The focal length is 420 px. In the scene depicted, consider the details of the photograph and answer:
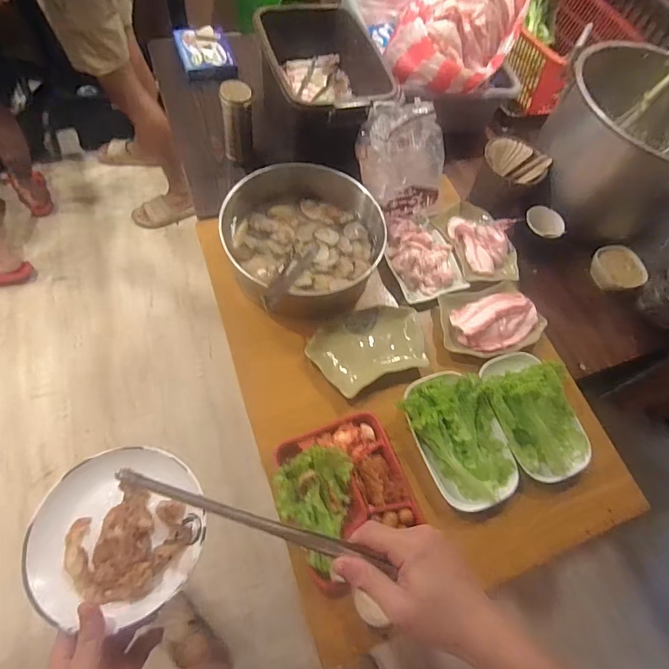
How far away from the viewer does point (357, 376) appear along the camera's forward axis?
73.5 cm

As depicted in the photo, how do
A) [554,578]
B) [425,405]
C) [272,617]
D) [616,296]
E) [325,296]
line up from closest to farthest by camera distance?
[425,405]
[325,296]
[616,296]
[272,617]
[554,578]

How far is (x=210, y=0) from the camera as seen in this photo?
6.807ft

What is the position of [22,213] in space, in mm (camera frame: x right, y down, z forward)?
(-1255, -487, 1689)

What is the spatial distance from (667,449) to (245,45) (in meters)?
1.976

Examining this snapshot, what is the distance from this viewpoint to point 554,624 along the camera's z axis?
1.297 m

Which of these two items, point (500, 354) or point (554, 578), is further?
point (554, 578)

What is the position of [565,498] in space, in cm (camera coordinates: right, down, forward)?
(39.2, 27.8, 71.3)

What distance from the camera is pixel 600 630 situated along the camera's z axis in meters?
1.288

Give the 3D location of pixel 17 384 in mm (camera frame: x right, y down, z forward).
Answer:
(-1073, 170, 1421)

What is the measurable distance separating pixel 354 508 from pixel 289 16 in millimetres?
1027

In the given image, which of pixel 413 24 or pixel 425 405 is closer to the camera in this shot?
pixel 425 405

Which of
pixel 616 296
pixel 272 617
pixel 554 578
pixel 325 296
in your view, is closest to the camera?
pixel 325 296

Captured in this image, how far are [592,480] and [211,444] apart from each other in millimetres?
1109

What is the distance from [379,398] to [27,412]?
1258 millimetres

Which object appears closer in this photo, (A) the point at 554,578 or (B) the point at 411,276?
(B) the point at 411,276

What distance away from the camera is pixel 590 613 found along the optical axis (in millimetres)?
1307

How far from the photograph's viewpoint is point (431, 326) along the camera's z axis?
2.737ft

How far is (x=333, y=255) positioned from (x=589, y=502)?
63.9cm

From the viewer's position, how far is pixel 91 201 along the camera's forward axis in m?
1.777

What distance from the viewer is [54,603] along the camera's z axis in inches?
15.81

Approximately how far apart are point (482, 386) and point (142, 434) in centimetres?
113.1

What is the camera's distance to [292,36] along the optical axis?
967 mm
